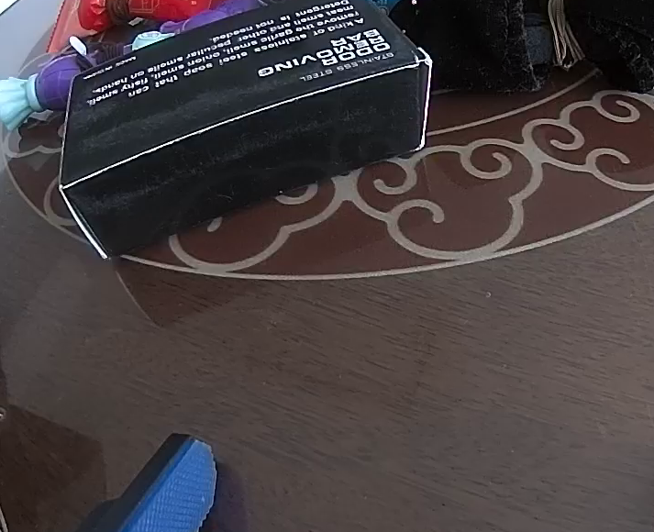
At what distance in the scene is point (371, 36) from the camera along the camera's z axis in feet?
0.489

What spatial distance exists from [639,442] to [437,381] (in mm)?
47

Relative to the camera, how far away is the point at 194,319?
14.3cm

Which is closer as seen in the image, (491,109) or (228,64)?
(228,64)

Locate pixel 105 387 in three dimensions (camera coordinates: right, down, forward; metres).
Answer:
(-0.058, 0.030, 0.135)

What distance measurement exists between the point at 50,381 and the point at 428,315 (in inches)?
4.05

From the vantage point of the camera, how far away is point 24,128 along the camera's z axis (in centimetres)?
22.1

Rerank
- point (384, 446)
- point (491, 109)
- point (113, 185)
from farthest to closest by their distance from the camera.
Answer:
1. point (491, 109)
2. point (113, 185)
3. point (384, 446)

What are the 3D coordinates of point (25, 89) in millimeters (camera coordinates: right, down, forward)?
(-131, -72, 206)

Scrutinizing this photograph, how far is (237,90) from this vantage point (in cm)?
14.2

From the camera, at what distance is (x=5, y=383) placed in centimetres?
14.2

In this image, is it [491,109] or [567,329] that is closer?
[567,329]

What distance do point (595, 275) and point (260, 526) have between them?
99 mm

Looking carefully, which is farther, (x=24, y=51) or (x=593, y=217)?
(x=24, y=51)

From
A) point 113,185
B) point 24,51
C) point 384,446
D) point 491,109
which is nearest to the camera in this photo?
point 384,446

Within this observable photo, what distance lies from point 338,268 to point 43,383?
8.8 cm

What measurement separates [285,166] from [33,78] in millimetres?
136

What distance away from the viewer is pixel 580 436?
4.20 inches

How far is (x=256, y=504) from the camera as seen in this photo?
0.112 metres

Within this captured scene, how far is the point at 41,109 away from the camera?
21.1 centimetres

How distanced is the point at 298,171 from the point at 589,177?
0.084 m

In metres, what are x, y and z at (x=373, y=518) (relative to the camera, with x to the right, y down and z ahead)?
(0.008, 0.051, 0.105)

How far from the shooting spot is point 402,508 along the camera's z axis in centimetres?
10.6
